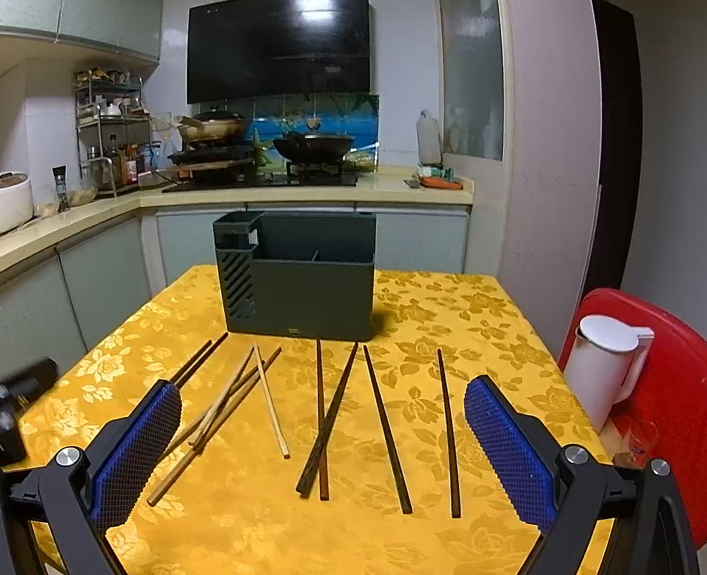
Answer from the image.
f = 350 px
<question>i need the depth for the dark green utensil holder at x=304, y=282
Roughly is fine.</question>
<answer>In camera coordinates, the dark green utensil holder at x=304, y=282 has a depth of 443 millimeters.</answer>
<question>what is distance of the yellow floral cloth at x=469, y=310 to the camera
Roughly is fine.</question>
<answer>In this image, the depth of the yellow floral cloth at x=469, y=310 is roughly 565 millimeters.</answer>
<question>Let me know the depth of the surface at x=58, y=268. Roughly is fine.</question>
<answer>The surface at x=58, y=268 is at a depth of 711 millimeters.</answer>
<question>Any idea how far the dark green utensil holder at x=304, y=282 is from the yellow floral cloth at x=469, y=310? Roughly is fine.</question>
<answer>The distance separating the dark green utensil holder at x=304, y=282 and the yellow floral cloth at x=469, y=310 is roughly 289 millimeters.</answer>
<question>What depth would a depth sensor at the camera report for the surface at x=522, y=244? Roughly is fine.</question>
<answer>Measured from the camera, the surface at x=522, y=244 is 872 millimeters away.</answer>
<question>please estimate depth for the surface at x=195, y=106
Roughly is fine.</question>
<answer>The distance from the camera to the surface at x=195, y=106 is 1454 millimeters.</answer>
